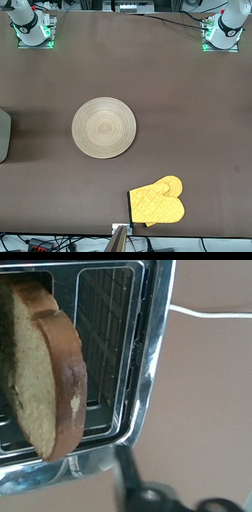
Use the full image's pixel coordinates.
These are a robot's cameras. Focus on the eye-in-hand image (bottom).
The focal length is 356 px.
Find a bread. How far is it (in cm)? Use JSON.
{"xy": [43, 378], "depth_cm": 19.6}
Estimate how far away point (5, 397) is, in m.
0.258
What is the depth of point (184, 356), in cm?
53.2
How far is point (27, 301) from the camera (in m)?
0.201
